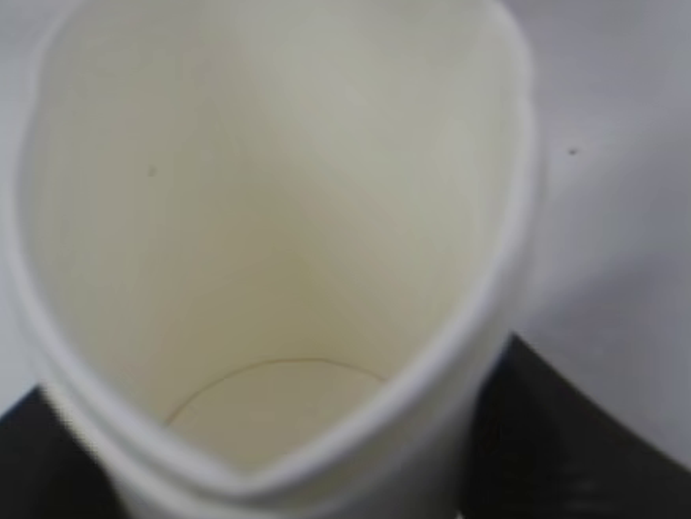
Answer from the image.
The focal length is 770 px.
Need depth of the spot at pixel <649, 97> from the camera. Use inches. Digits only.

11.0

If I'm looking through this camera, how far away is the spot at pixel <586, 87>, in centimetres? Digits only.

28.7

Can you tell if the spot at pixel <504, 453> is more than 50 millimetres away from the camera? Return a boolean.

true

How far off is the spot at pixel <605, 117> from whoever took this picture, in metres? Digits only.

0.275

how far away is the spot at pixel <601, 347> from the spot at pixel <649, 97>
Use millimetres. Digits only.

108

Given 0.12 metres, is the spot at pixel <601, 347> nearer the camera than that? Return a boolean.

false

